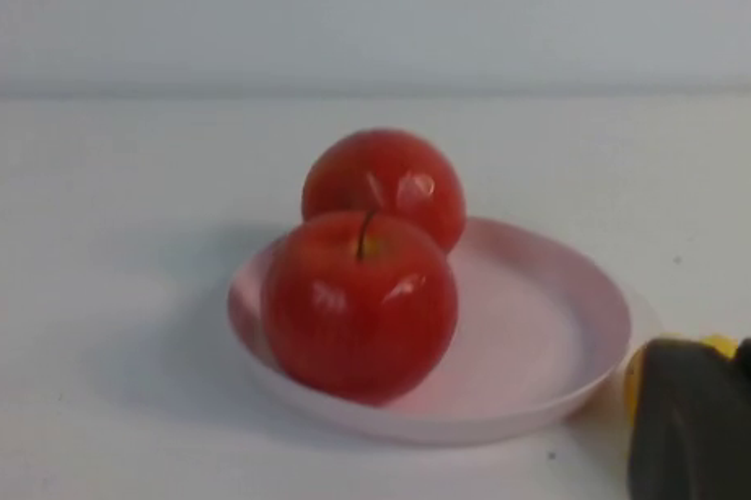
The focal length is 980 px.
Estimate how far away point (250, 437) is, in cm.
39.5
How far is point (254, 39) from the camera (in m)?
0.727
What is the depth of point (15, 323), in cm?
47.4
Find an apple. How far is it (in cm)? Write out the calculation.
Location: (359, 305)
Edge pixels: (265, 276), (453, 332)
Size in the image = √((453 − 265)² + (332 − 276)²) = 196 px
Physical size ≈ 7.8 cm
Distance = focal length × physical size ÷ size in the image = 980 × 7.8 ÷ 196 = 39.0 cm
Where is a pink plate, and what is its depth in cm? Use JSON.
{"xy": [544, 318], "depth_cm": 46.7}
